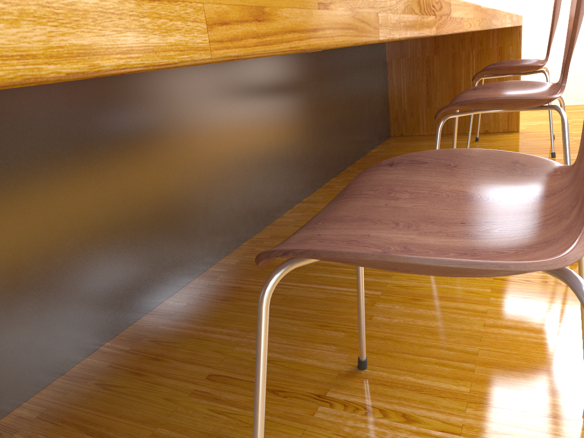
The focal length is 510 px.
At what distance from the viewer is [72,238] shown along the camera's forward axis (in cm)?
102

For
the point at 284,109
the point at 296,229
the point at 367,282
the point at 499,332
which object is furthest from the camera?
the point at 284,109

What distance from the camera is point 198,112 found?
4.53 feet

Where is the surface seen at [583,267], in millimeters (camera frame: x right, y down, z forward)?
(381, 64, 661)

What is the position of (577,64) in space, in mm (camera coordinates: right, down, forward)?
(1914, -1038, 3392)

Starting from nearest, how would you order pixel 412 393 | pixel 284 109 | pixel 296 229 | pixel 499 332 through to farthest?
pixel 412 393, pixel 499 332, pixel 296 229, pixel 284 109

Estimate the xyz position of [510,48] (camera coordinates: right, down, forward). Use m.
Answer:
(1.16, -0.91, 2.69)

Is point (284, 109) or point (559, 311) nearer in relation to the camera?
point (559, 311)

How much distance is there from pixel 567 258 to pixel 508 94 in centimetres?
124

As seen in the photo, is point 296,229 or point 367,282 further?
point 296,229

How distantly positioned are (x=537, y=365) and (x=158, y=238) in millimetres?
871

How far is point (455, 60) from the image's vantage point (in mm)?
2829

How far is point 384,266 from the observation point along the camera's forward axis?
1.31ft

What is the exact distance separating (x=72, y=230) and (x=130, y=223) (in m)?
0.16

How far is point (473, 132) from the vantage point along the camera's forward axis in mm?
2914

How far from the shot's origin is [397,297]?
116 cm

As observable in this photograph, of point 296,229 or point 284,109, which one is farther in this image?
point 284,109

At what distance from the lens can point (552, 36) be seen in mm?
2125

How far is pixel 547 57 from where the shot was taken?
2.18 metres

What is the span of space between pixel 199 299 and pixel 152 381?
0.33 metres

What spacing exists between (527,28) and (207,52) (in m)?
3.84

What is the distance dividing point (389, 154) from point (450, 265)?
232cm

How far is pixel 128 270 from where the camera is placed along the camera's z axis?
1.17m
